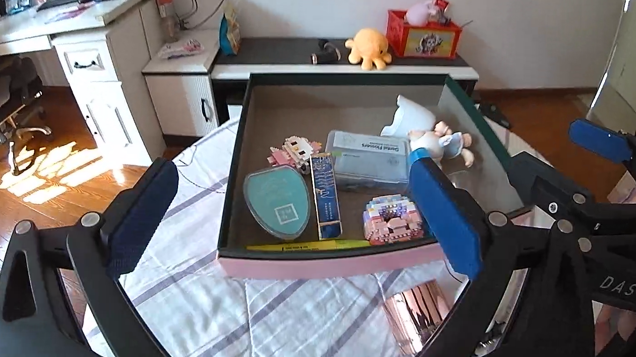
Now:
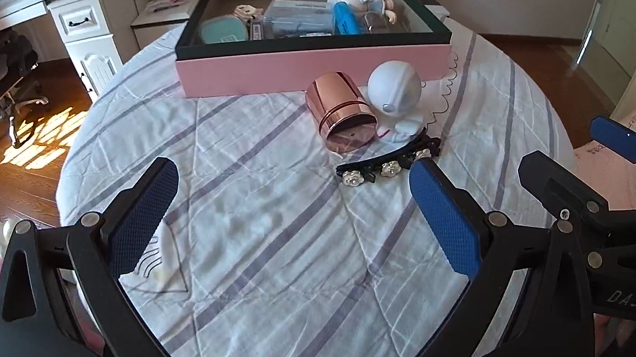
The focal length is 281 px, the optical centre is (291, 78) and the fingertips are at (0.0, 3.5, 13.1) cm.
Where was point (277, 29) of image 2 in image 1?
[340, 179]
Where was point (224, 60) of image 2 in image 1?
[280, 263]
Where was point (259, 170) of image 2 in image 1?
out of view
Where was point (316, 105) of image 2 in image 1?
[396, 324]
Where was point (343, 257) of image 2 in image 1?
out of view
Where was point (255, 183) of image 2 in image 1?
out of view
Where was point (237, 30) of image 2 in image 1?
[293, 189]
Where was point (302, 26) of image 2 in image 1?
[372, 182]
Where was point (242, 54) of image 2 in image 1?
[303, 259]
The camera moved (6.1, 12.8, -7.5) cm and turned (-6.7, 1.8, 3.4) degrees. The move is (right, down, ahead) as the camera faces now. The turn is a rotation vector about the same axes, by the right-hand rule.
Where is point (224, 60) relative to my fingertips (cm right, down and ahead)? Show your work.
Same point in image 1: (280, 263)
Lens distortion: too large to triangulate
Depth ≈ 25.4 cm
Right of the camera ≈ -6.2 cm
Down from the camera ≈ -1.7 cm
Offset = (right, down, depth) - fingertips = (-6.2, -1.7, 25.4) - (0.0, 3.5, 13.1) = (-6.2, -5.2, 12.3) cm
Would closing now pinch that exact spot? no
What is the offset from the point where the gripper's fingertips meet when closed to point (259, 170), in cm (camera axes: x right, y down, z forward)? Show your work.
Same point in image 1: out of view, so can't triangulate
Depth ≈ 20.6 cm
Right of the camera ≈ -2.4 cm
Down from the camera ≈ 7.0 cm
Offset = (right, down, depth) - fingertips = (-2.4, 7.0, 20.6) - (0.0, 3.5, 13.1) = (-2.4, 3.5, 7.5) cm
Would closing now pinch that exact spot? no
